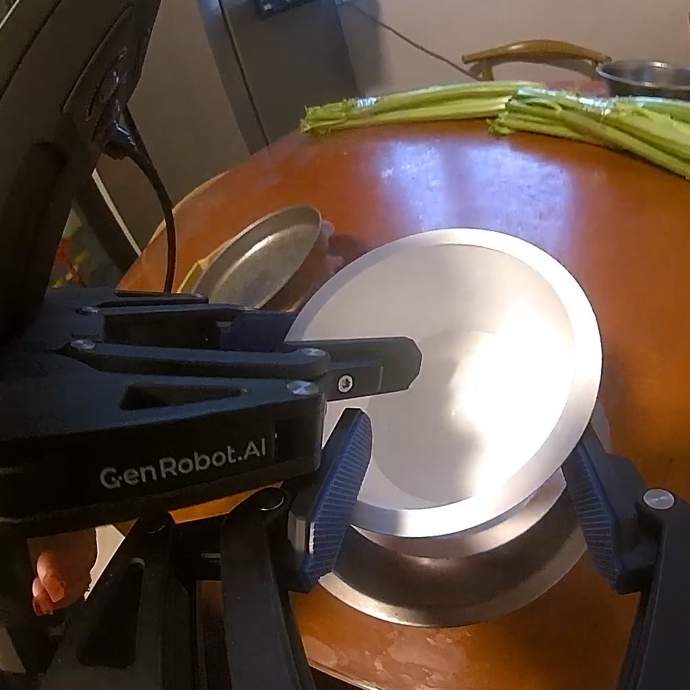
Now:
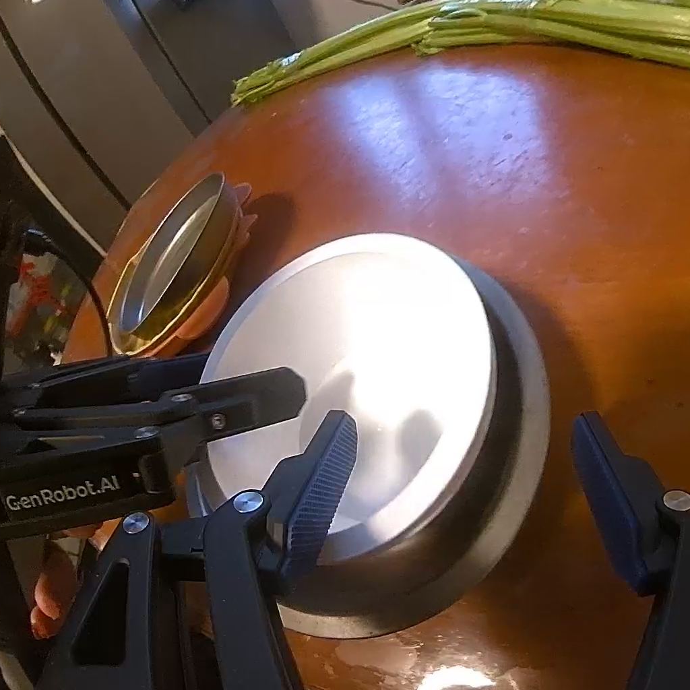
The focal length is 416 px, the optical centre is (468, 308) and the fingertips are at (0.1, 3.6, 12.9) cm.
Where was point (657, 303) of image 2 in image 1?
[660, 397]
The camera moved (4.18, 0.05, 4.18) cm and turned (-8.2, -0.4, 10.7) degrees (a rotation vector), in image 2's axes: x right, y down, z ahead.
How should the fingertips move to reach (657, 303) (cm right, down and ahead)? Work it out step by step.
Same point in image 1: (660, 397)
Lens distortion: too large to triangulate
Depth by eye ~ 16.8 cm
Right of the camera ~ 8.2 cm
Down from the camera ~ -0.2 cm
Offset = (right, down, depth) - fingertips = (8.2, -0.2, 16.8) - (0.1, 3.6, 12.9) = (8.1, -3.8, 3.9) cm
If I closed now, would that point be between the fingertips? no
